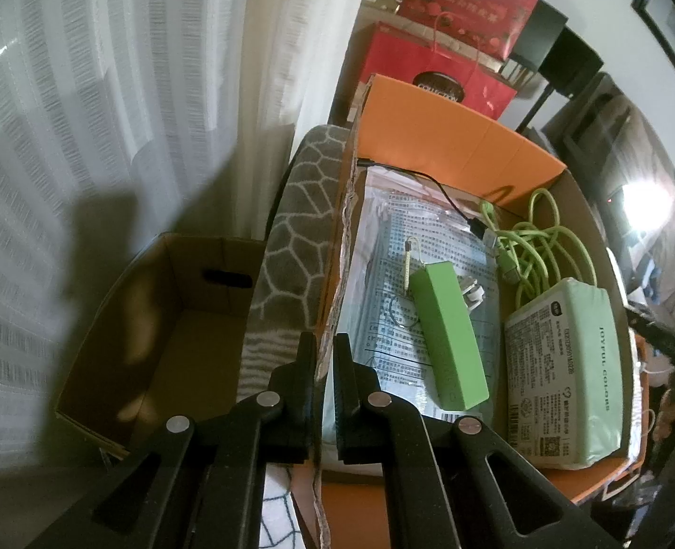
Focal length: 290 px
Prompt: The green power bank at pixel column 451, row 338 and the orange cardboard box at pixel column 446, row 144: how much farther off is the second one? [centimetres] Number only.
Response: 7.8

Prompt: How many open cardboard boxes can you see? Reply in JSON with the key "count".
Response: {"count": 2}

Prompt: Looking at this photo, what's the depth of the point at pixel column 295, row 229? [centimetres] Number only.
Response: 22.1

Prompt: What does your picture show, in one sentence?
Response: It shows a black two-jawed gripper over the edge of an open orange-lined box filled with assorted items, with another open cardboard box on the left beside a curtain.

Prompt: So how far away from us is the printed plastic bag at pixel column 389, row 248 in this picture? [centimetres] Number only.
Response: 21.0

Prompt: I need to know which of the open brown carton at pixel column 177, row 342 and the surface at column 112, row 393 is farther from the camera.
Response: open brown carton at pixel column 177, row 342

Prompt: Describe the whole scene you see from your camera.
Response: Your black gripper jaws are in the foreground, over the edge of an open cardboard box with an orange inside that holds a printed plastic package, a green block-shaped object, a coiled yellow-green cable and a soft pack with printed text. To the left is another open brown cardboard box, which looks empty, in front of a pale striped curtain. Grey patterned fabric lies between the boxes, and red bags and a bright light are visible in the background.

